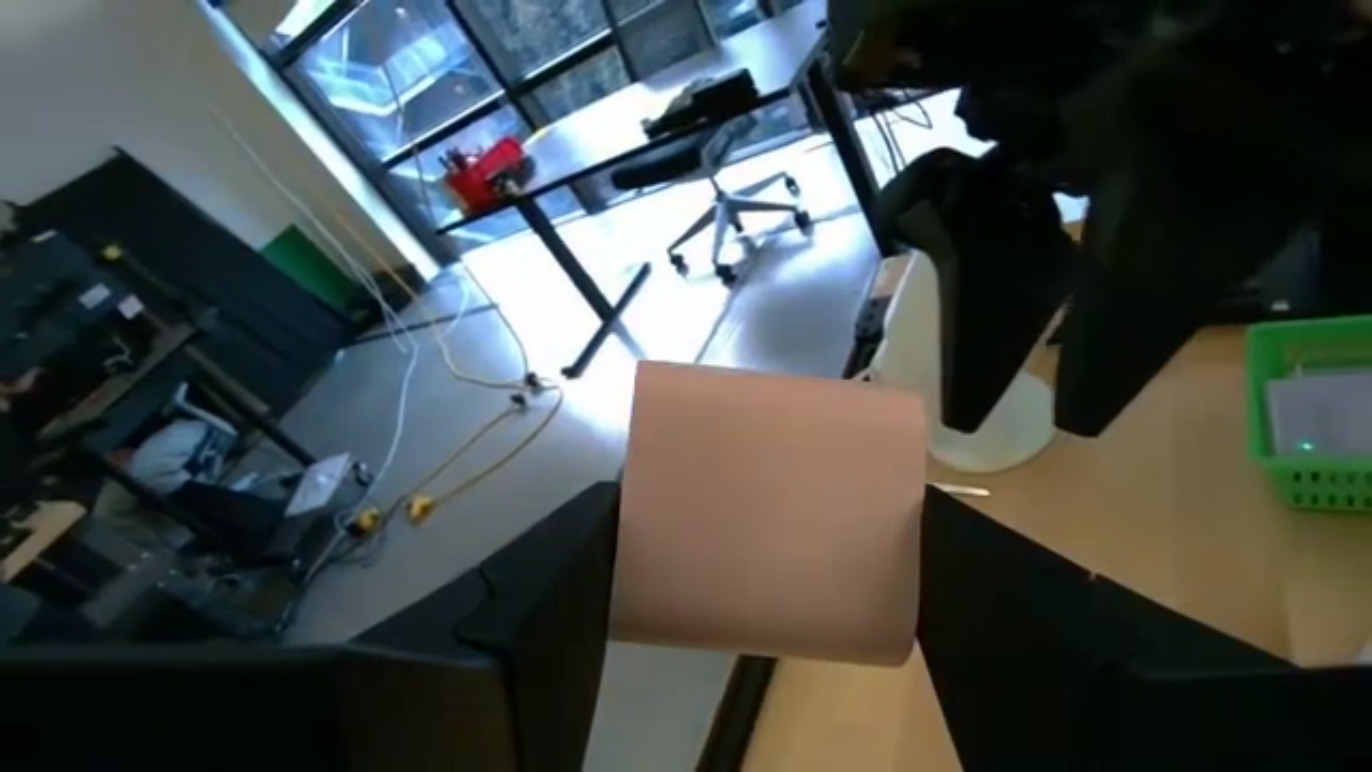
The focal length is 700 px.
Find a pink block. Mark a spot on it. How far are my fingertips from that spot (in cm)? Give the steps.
Where the fingertips would meet: at (756, 514), depth ≈ 11.0 cm
Pink block: at (766, 511), depth ≈ 9.9 cm
Ahead = object depth - fingertip depth = 9.9 - 11.0 = -1.1 cm
Right of the fingertips ≈ 0.0 cm
Down from the fingertips ≈ -0.2 cm
Straight-line distance = sqrt(ahead^2 + right^2 + down^2) = sqrt((-1.1)^2 + 0.0^2 + (-0.2)^2) = 1.1 cm
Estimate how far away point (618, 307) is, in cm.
323.0
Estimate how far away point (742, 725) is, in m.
0.468
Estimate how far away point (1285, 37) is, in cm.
13.4
